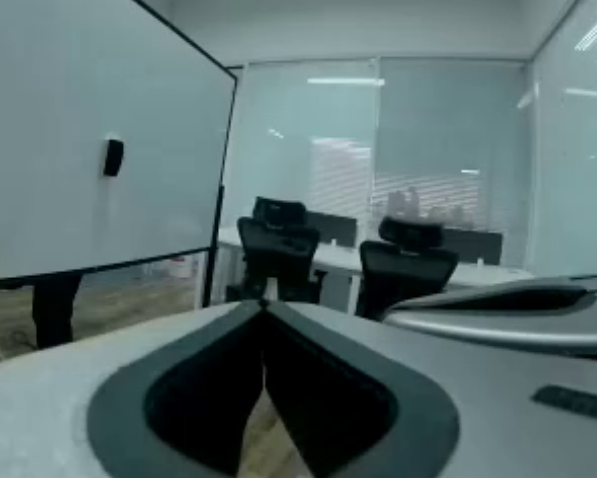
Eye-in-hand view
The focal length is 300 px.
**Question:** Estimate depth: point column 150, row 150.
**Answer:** I'd estimate 91.0 centimeters.

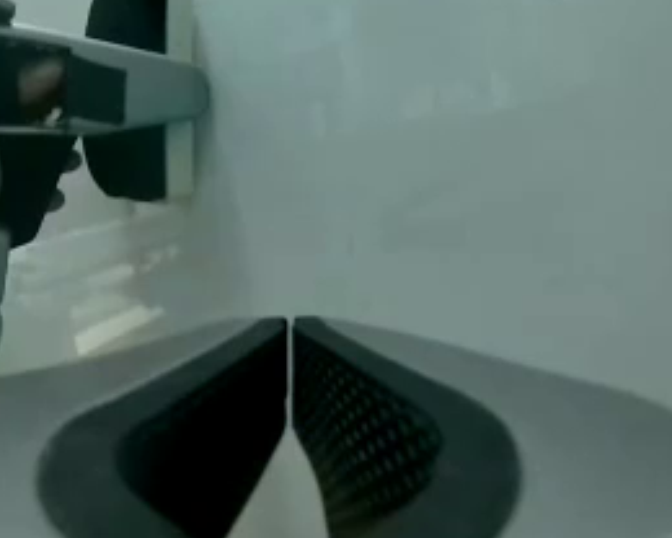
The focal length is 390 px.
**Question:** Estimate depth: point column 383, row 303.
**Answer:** I'd estimate 16.3 centimeters.

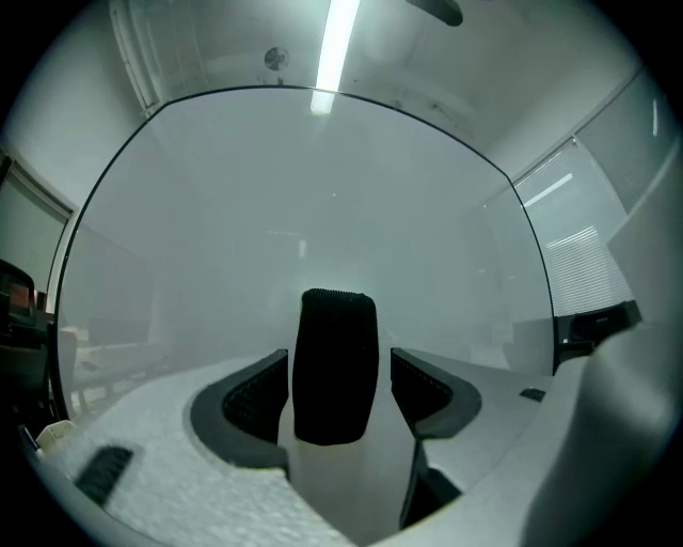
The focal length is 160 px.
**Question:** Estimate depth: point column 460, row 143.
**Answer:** I'd estimate 32.7 centimeters.

